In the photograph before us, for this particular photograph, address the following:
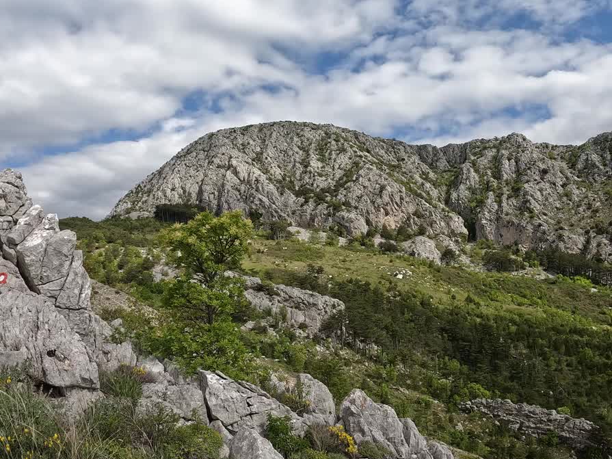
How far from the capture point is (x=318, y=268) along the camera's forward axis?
56073mm

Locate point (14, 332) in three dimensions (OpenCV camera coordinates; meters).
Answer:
(-8.21, 2.90, 10.83)

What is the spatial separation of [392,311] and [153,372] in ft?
113

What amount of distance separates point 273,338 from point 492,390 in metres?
18.2

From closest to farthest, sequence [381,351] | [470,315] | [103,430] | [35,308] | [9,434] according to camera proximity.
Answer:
1. [9,434]
2. [103,430]
3. [35,308]
4. [381,351]
5. [470,315]

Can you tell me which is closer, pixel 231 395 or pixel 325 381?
pixel 231 395

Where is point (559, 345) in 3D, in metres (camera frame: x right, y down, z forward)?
(23.91, 10.97, 40.82)

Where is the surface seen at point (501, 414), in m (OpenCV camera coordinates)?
(14.17, 13.55, 31.16)

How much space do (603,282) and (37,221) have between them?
90.3 meters

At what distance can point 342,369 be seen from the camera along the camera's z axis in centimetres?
3363

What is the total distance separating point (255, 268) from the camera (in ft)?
179

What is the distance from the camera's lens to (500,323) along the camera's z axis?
4621 cm

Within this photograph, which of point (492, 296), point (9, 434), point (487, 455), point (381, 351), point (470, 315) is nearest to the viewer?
point (9, 434)

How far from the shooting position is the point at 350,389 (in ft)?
90.2

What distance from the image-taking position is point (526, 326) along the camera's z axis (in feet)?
150

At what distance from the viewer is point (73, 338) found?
36.9ft

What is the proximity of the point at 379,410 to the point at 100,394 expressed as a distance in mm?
10126

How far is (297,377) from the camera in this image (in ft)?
58.8

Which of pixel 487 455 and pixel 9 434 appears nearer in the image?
pixel 9 434

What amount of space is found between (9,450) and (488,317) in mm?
49319

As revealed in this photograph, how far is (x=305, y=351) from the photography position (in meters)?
34.4

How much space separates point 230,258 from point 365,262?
48.2 m

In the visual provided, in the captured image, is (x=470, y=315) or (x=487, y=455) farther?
(x=470, y=315)
